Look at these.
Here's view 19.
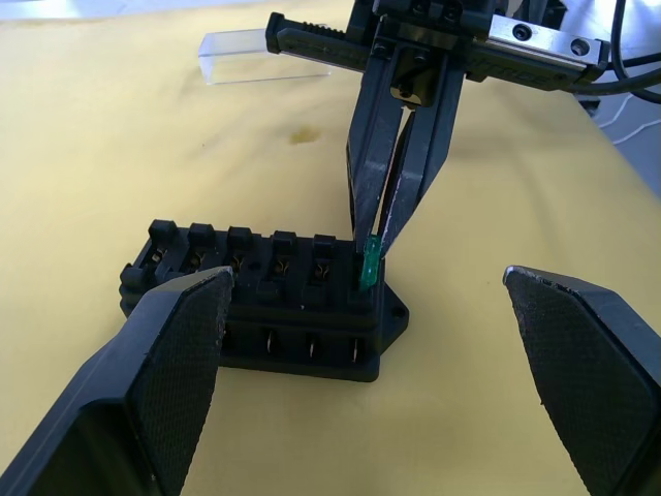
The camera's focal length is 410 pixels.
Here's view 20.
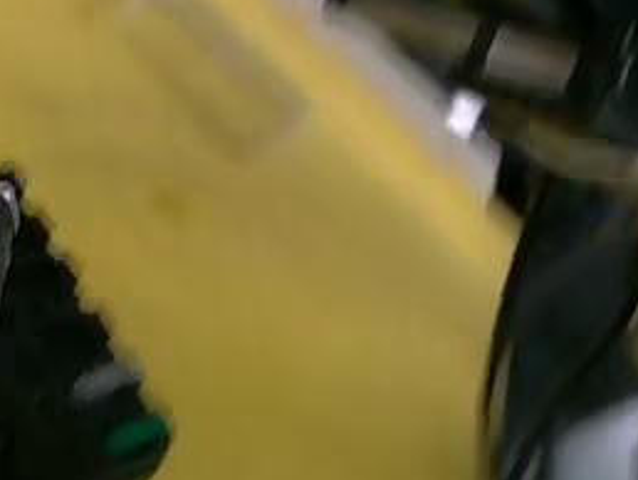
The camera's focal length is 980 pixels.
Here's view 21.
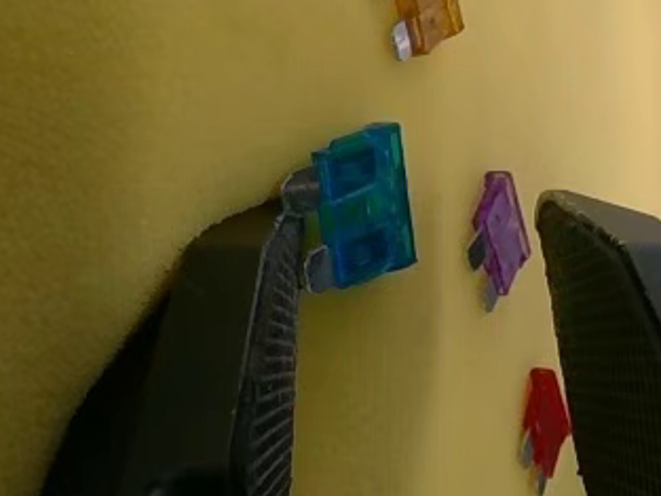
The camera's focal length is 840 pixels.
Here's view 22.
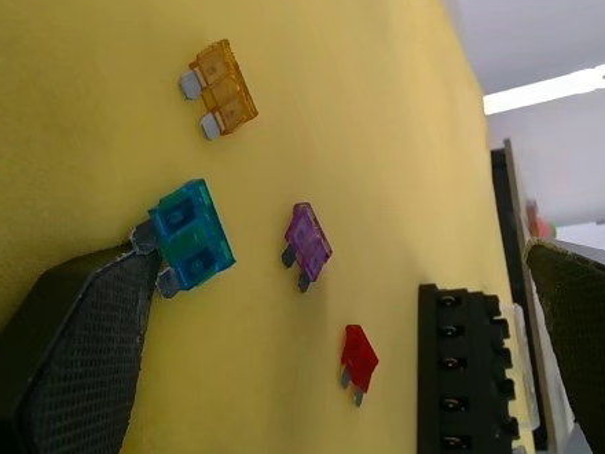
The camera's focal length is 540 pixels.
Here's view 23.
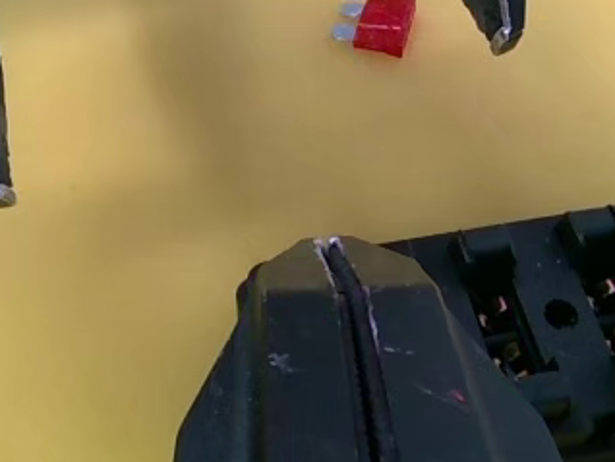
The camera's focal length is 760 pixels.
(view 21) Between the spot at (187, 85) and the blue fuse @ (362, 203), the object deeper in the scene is the blue fuse @ (362, 203).
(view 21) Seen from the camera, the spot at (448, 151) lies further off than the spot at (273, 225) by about 2.1 in.
